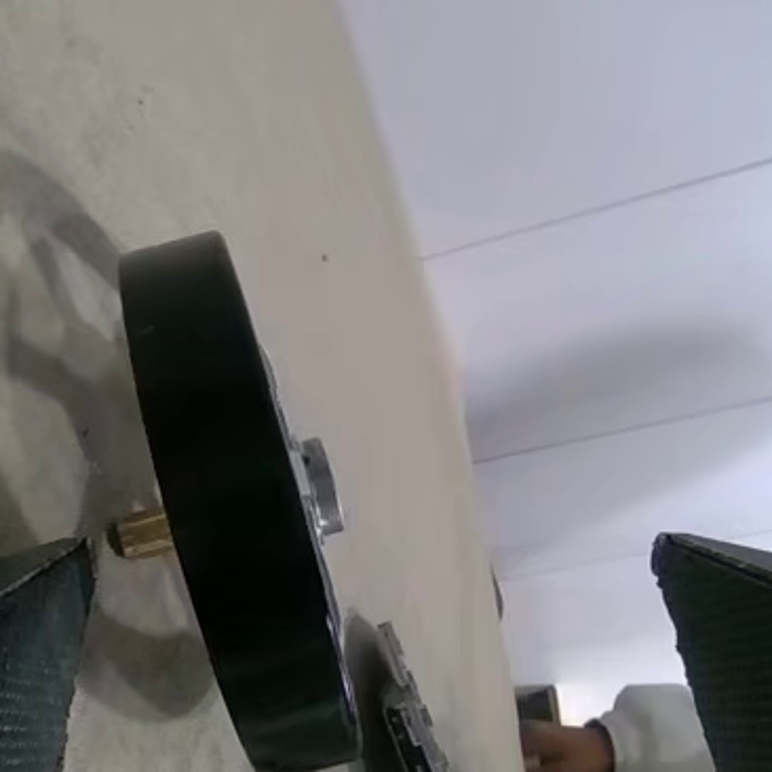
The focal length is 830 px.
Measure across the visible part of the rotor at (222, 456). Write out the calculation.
Actual size ~ 7.1 cm
Edges: (205, 234), (245, 749)
Size in the image = sqrt((245 - 205)**2 + (749 - 234)**2) = 517 px
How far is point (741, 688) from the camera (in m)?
0.085
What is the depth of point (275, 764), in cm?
11.5
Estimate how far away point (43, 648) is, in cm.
8.9
